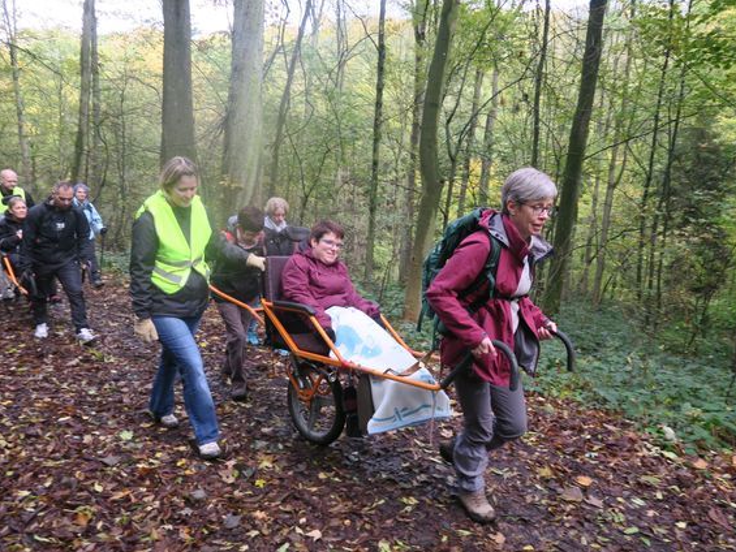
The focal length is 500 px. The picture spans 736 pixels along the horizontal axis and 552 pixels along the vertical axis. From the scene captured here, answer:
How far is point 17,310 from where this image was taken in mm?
7357

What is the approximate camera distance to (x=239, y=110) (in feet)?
27.2

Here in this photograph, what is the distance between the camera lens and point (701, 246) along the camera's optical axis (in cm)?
890

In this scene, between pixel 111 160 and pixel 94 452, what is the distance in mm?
14997

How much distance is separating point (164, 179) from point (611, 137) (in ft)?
47.3

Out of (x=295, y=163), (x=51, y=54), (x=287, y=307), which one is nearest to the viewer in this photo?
(x=287, y=307)

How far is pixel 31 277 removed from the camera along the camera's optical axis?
20.3 ft

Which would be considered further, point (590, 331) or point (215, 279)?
point (590, 331)

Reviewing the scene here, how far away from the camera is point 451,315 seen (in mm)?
2594

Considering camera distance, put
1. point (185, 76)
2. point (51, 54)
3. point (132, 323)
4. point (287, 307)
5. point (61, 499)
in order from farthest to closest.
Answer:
point (51, 54) > point (185, 76) > point (132, 323) > point (287, 307) > point (61, 499)

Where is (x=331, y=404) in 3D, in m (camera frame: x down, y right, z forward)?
(1.00, -0.28, 3.91)

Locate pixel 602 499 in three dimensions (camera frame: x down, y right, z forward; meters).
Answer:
(1.56, 1.64, 3.49)

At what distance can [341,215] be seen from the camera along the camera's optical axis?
1879 cm

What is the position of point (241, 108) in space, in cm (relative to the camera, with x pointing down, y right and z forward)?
(-277, -209, 831)

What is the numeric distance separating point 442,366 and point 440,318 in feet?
1.59

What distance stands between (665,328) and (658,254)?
1455 mm

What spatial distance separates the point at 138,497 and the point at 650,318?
349 inches

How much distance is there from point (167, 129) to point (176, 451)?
6.39m

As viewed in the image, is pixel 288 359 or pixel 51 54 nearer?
pixel 288 359

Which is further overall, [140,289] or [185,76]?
[185,76]

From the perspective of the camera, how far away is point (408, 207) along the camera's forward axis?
15458 millimetres

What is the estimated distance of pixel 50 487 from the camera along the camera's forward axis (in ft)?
10.2

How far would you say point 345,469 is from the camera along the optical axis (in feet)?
11.8
